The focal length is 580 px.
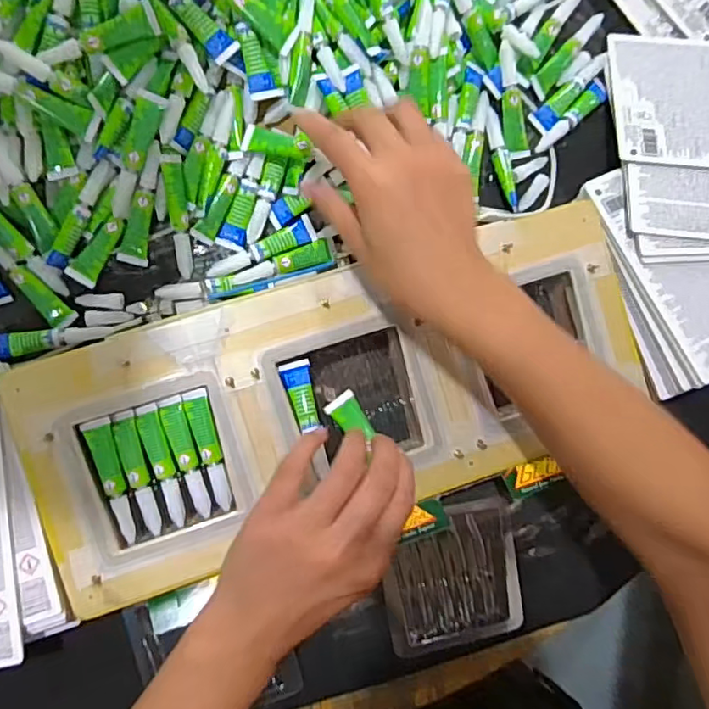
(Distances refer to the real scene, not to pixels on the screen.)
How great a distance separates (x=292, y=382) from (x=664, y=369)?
0.903 feet

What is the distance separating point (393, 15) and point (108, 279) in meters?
0.27

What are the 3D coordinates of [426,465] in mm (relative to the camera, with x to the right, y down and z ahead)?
(50, 77, 405)

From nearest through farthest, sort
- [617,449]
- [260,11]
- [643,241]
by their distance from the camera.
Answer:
1. [617,449]
2. [260,11]
3. [643,241]

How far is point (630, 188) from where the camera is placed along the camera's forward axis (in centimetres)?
44.0

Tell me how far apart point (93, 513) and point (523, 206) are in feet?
1.25

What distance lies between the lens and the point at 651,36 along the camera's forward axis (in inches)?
18.71

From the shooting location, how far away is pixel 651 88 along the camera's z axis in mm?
458

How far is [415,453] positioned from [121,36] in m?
0.34

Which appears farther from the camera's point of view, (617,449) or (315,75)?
(315,75)

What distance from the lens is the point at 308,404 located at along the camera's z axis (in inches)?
15.32

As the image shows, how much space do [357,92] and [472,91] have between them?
9.3cm

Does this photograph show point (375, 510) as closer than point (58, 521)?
Yes

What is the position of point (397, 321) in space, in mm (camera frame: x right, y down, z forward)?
(29, -22, 400)

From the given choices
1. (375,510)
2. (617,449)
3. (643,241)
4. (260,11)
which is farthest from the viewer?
(643,241)

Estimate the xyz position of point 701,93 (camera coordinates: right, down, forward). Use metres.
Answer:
(0.268, -0.202, 0.462)

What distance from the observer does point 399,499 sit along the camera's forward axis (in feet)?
1.01

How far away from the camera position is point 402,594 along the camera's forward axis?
1.411 feet

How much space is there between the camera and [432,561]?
1.440 feet

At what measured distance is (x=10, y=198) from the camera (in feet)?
1.19

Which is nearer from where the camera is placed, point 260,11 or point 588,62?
point 260,11

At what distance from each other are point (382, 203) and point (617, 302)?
21.5cm

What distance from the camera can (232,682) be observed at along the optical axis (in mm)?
298
